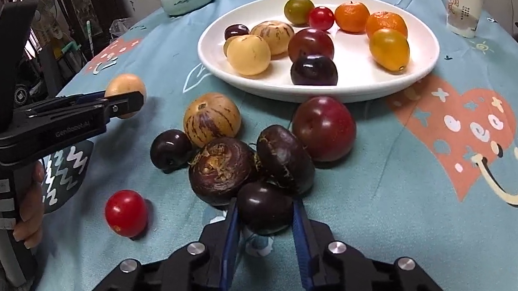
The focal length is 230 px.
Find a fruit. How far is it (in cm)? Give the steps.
Position in the image: (323, 123)
Edge pixels: (305, 101), (345, 155)
Size in pixels = sqrt((345 - 305)^2 + (155 - 101)^2) = 67 px
True size: about 3.9 cm
Distance = focal length * true size / size in pixels = 230 * 3.9 / 67 = 13.4 cm
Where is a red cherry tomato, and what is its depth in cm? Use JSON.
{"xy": [125, 208], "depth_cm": 12.0}
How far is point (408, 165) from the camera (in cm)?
13.1
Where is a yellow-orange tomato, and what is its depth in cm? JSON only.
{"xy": [390, 50], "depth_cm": 16.6}
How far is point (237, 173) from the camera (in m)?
0.123
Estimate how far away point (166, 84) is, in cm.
24.5
